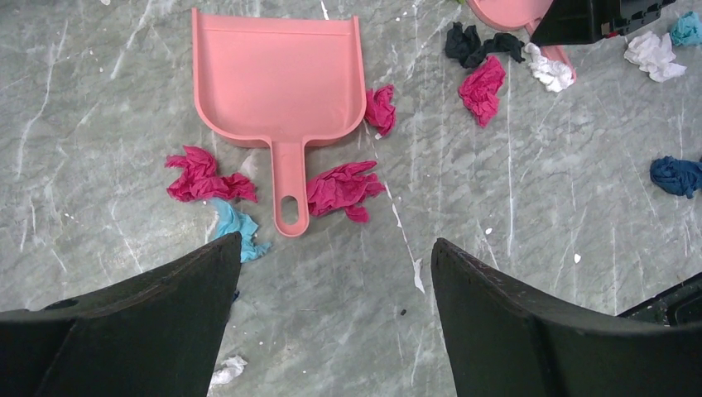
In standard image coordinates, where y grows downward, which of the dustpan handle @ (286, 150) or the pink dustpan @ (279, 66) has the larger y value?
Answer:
the dustpan handle
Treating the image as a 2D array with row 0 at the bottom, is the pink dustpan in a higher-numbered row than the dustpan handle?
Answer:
yes
